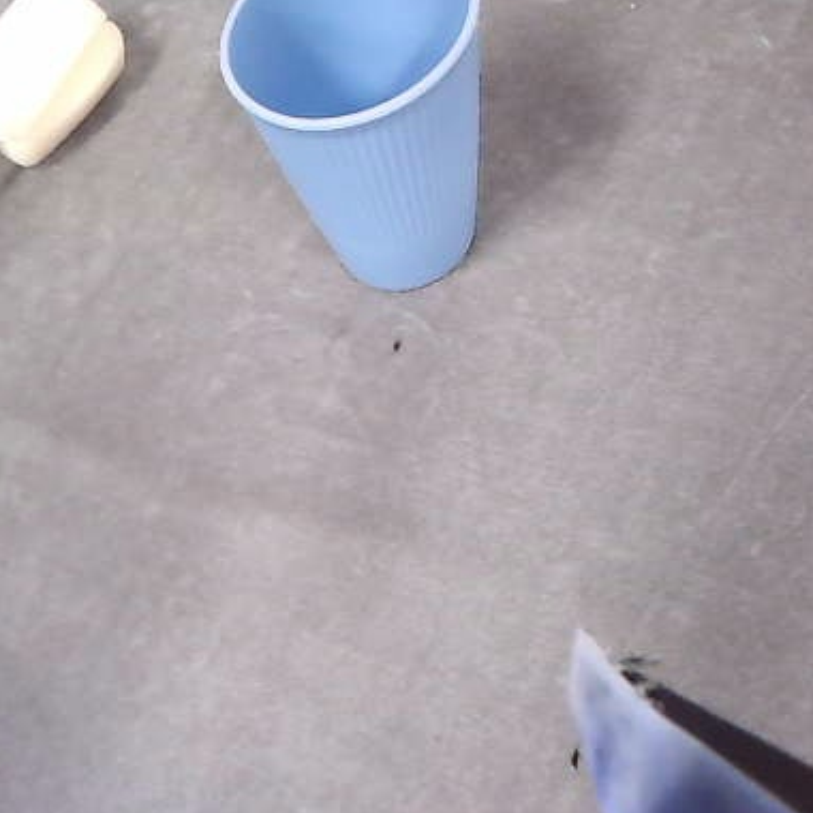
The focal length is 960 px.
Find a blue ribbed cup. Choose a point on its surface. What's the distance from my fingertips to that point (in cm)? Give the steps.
Where the fingertips would meet: at (270, 675), depth ≈ 13.4 cm
Blue ribbed cup: at (356, 73), depth ≈ 35.5 cm
Forward = object depth - fingertip depth = 35.5 - 13.4 = 22.1 cm
Right of the fingertips ≈ 3.1 cm
Down from the fingertips ≈ -17.8 cm
Straight-line distance = sqrt(forward^2 + right^2 + down^2) = sqrt(22.1^2 + 3.1^2 + (-17.8)^2) = 28.5 cm
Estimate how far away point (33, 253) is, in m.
0.451
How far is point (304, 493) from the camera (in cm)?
36.1
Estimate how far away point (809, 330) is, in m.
0.328
